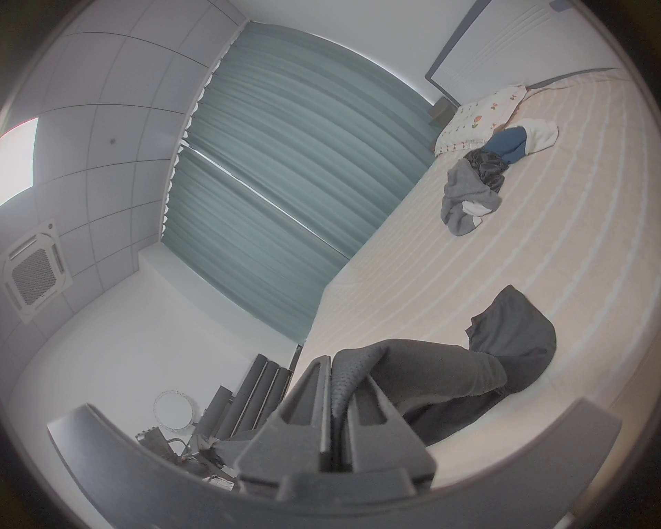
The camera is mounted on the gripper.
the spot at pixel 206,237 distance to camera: 207.4 cm
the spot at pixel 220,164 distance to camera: 162.6 cm
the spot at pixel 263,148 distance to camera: 151.5 cm
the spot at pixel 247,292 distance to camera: 235.0 cm
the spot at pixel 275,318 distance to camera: 249.0 cm
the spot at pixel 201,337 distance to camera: 202.6 cm
